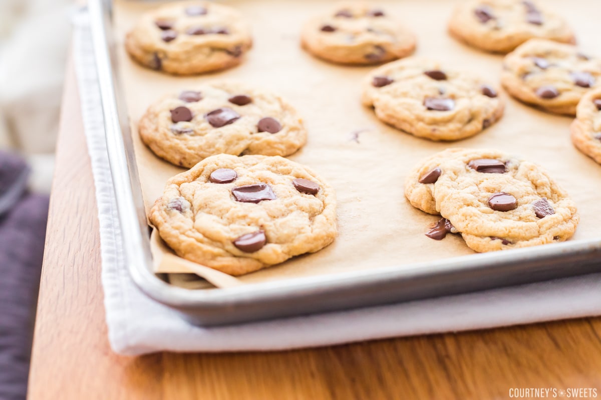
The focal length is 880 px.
Prompt: The baked cookie on parchment near x=246, y=211 — how long is it (inches)?
Response: It's about 2.9 inches long.

Prompt: depth from camera for the baked cookie on parchment near x=246, y=211
I need it in inches.
Response: 13.9 inches, roughly.

Prompt: How long does the chocolate chip near x=253, y=193 measure from end to end (inches)?
Response: It comes to about 0.7 inches.

Prompt: Tell me how far into the scene the chocolate chip near x=253, y=193 sits, measured from the camera. I need it in inches.
Response: That's 14.3 inches.

